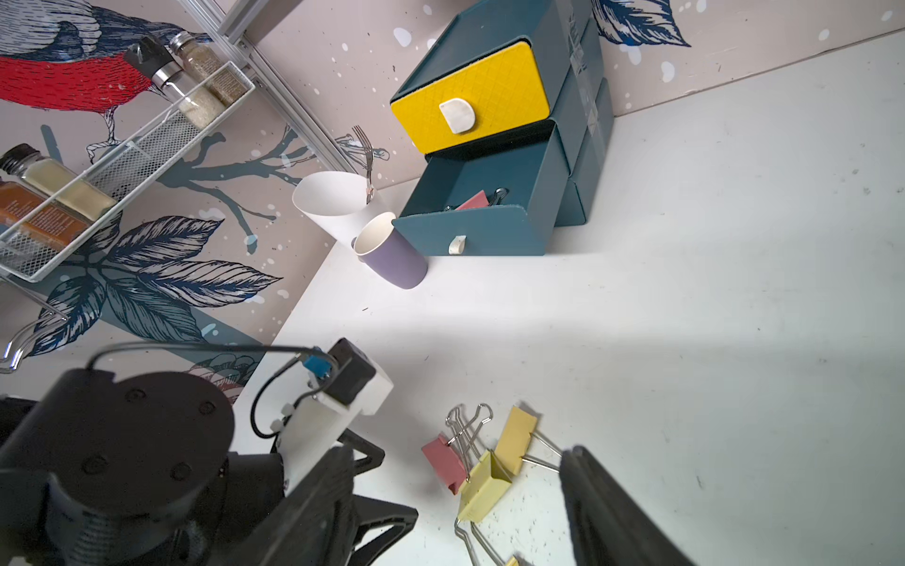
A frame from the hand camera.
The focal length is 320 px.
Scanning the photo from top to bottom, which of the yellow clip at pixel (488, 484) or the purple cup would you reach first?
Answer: the purple cup
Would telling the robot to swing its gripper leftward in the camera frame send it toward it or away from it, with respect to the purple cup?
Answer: toward it
